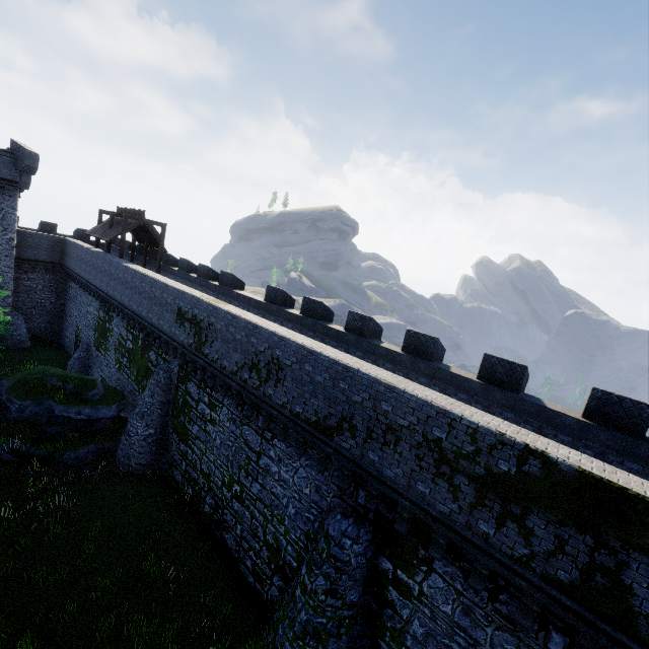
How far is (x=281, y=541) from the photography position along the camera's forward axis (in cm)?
1204

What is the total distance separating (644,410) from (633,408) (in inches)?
8.5

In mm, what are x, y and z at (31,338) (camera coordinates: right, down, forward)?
(-28737, 1345, 31875)

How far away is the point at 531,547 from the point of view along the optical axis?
6594 mm

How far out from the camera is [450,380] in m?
11.6

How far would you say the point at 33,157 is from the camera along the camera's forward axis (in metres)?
26.8

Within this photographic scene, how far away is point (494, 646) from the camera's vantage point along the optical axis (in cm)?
745

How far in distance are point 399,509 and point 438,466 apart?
1.85 meters

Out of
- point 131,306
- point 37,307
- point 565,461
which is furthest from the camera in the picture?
point 37,307

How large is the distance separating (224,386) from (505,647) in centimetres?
1192

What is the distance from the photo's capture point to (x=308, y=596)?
370 inches

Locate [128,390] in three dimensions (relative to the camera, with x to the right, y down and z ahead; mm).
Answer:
(-13228, 4478, 21875)

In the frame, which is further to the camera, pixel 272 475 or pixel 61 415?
pixel 61 415

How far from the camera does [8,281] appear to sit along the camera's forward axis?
28094mm

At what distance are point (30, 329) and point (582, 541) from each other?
43190 millimetres

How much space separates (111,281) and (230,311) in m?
14.8

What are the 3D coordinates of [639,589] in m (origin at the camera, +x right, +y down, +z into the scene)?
(5.42, 4.56, 5.58)

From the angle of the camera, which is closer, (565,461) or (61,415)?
(565,461)

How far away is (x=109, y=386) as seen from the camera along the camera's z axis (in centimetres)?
2112

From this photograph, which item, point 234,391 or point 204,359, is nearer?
point 234,391

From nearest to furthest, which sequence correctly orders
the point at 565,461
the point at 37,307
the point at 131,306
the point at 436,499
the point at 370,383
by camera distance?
the point at 565,461
the point at 436,499
the point at 370,383
the point at 131,306
the point at 37,307

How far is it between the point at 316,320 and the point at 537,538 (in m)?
11.4

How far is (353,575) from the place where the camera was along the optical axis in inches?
361
